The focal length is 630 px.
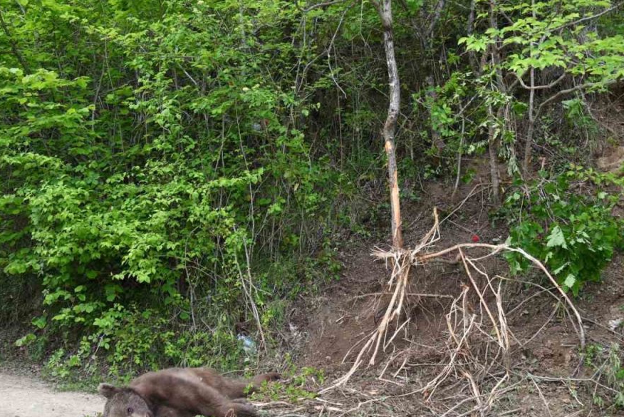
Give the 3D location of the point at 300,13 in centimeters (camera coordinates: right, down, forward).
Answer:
(-19, -320, 1055)

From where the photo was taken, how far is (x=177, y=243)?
9194mm

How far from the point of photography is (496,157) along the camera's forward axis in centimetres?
969

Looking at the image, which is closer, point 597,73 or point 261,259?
point 597,73

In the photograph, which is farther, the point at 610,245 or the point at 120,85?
the point at 120,85

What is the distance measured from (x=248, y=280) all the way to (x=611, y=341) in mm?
4800

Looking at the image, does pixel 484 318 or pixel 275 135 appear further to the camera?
pixel 275 135

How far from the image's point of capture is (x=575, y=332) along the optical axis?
7386 mm

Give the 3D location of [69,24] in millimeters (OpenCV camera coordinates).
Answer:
(-4083, -3096, 10449)

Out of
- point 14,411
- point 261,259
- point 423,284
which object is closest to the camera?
point 14,411

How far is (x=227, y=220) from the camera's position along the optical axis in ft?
30.3

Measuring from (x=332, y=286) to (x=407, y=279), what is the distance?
6.31 ft

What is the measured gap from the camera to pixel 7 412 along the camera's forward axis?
6884mm

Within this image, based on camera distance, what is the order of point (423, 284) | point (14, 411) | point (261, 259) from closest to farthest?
1. point (14, 411)
2. point (423, 284)
3. point (261, 259)

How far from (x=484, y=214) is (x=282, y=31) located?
445cm

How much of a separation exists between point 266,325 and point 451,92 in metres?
4.60

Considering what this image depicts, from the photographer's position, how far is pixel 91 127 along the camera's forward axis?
33.5 feet

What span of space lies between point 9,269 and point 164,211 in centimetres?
265

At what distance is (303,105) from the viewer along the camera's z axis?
1087cm

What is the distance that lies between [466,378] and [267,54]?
5.90m

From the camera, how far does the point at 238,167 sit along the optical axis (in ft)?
33.7

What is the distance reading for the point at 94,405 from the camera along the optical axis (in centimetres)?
773

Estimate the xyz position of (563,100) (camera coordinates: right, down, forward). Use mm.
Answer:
(3762, -1621, 9910)
